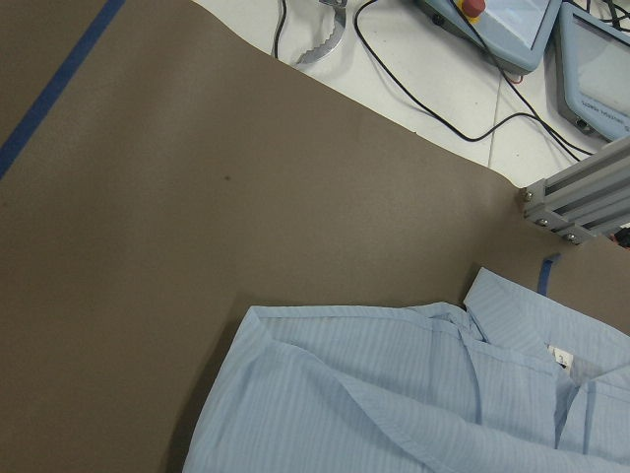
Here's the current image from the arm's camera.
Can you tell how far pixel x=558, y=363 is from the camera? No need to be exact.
37 centimetres.

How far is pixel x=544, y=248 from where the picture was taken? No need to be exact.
41 centimetres.

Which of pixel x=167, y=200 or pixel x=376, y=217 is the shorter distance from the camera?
Pixel x=167, y=200.

